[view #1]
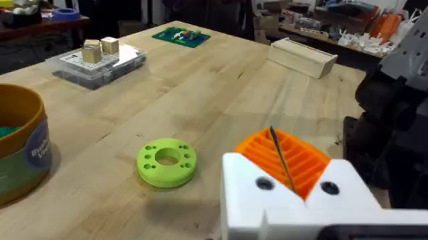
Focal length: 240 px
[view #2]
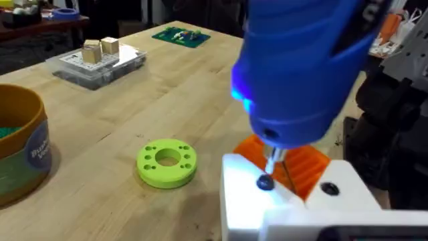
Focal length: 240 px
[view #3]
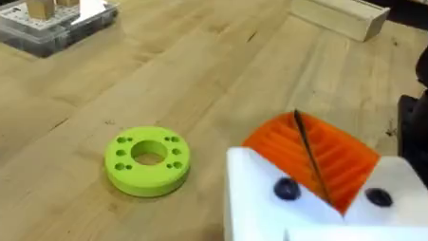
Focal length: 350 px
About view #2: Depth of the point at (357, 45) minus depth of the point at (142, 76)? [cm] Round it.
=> -51 cm
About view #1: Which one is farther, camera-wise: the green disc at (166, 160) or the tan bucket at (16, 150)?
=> the green disc
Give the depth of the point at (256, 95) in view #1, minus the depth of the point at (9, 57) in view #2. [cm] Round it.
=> -160 cm
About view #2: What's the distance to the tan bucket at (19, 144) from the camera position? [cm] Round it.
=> 26 cm
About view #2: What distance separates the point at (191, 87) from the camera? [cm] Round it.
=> 58 cm
